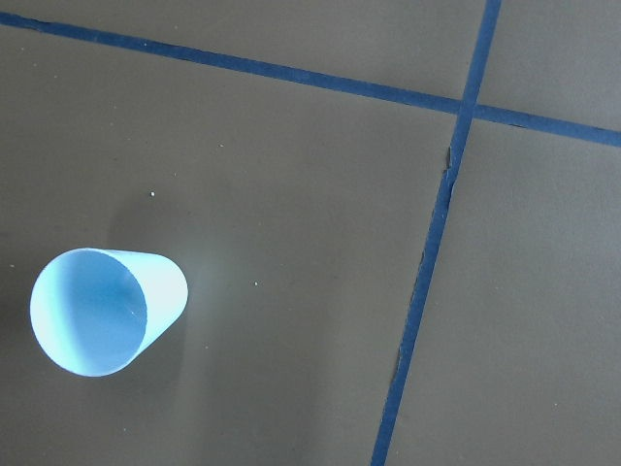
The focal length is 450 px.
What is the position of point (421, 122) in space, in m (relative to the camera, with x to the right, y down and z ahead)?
(0.078, -0.077, 0.318)

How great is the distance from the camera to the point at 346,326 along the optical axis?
0.329 m

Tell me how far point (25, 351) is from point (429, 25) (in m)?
0.399

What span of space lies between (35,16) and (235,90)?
175 mm

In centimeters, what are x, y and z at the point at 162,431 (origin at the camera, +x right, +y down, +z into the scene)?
(-11.6, 15.6, 34.9)

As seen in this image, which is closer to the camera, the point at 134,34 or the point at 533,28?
the point at 533,28

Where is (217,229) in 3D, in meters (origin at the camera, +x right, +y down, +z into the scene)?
(-0.071, -0.001, 0.339)

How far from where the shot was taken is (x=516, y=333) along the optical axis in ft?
1.031

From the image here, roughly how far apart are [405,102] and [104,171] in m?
0.234

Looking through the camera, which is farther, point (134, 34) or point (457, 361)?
point (134, 34)

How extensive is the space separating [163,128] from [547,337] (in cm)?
31.7

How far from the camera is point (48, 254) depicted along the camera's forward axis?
357mm

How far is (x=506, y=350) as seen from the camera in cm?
31.5

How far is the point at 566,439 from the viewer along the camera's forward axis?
1.025 ft

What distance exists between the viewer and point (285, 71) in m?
0.329

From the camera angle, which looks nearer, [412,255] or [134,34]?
[412,255]

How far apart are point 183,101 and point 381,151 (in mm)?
154

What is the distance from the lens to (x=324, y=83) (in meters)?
0.326

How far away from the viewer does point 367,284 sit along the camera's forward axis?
1.070 feet

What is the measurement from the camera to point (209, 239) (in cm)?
34.0

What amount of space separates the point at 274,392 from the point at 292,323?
0.054 meters
